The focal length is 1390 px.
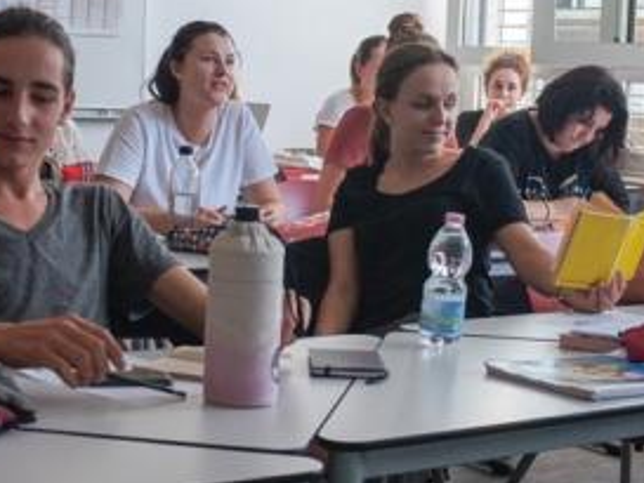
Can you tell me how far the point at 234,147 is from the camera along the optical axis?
396 cm

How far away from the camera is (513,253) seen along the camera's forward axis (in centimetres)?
271

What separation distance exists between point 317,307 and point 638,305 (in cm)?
64

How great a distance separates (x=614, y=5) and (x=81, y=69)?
2304 mm

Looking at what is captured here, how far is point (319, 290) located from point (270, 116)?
3914 mm

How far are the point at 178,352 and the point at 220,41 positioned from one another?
6.41ft

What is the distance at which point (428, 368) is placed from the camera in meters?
2.09

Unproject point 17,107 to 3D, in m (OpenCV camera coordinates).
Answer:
(-0.45, -0.20, 2.03)

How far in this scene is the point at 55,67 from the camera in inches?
81.9

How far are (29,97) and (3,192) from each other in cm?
15

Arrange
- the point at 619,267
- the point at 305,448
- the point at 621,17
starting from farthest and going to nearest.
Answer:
the point at 621,17
the point at 619,267
the point at 305,448

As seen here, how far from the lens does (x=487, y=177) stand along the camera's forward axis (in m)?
2.74

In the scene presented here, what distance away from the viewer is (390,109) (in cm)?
283

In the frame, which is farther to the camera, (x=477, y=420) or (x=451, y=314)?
(x=451, y=314)

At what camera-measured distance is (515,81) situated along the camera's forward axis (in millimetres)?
5657

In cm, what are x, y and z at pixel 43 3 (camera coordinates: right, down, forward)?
(-122, -105, 601)

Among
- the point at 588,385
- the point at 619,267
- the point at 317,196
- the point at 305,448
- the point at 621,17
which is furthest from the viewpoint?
the point at 621,17

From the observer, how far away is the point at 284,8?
665cm

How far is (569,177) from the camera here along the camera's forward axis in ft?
14.4

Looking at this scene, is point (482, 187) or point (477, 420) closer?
point (477, 420)

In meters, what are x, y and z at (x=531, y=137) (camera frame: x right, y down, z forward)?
(0.66, -0.33, 4.36)

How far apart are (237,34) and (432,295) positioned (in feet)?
14.4

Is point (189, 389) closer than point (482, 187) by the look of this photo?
Yes
